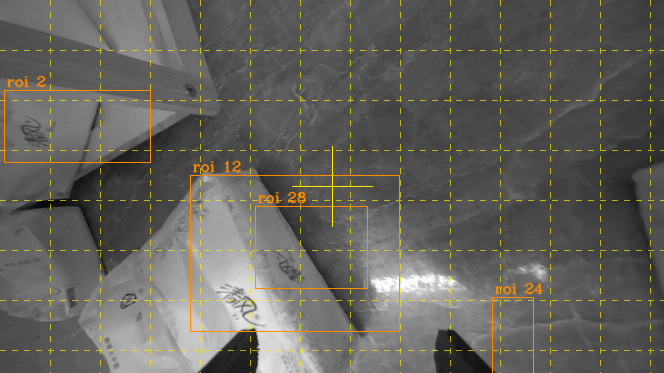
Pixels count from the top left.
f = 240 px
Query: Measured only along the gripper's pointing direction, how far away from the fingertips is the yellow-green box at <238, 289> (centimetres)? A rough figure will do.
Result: 4
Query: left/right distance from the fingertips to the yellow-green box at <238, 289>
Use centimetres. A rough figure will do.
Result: left: 6
